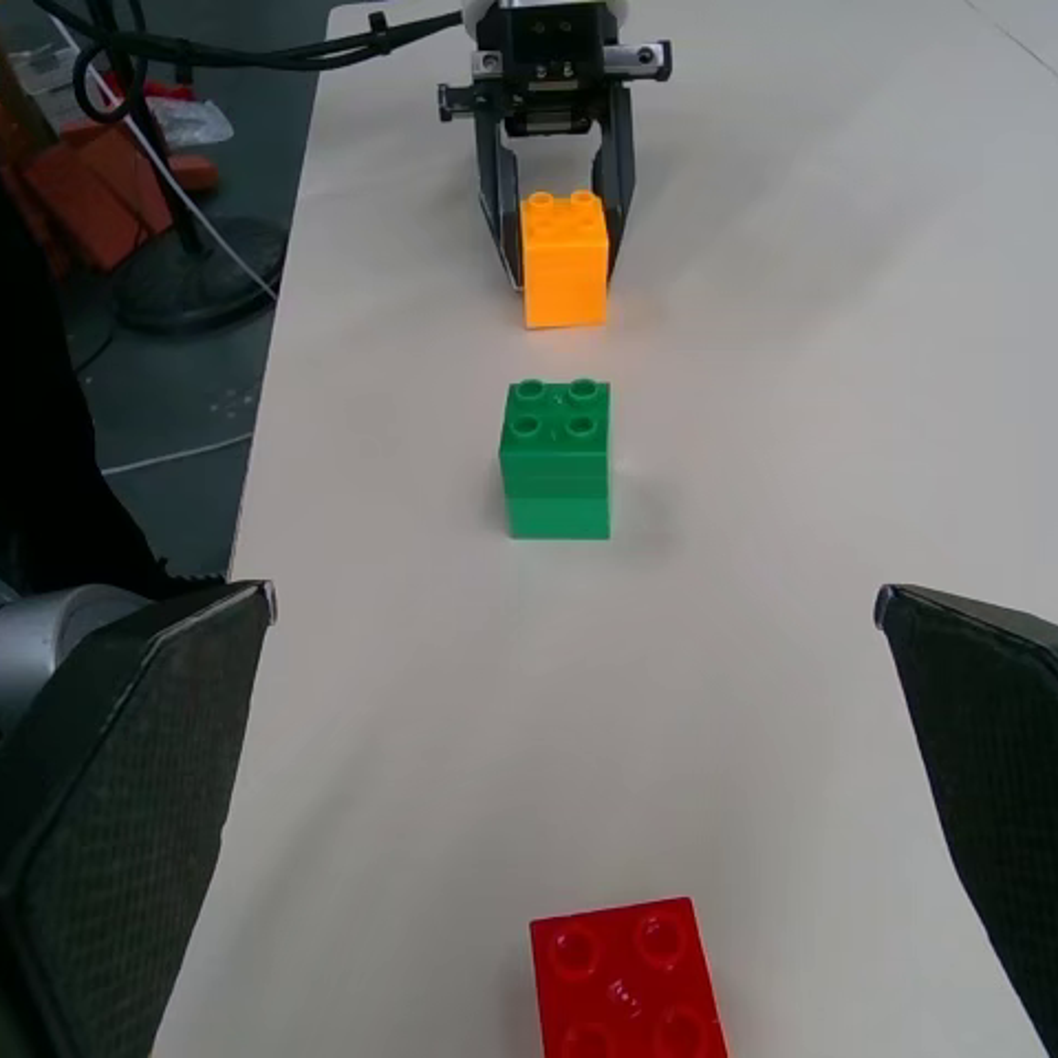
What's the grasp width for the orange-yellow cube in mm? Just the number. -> 30
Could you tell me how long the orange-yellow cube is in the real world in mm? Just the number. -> 45
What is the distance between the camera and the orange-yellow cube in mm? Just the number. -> 319
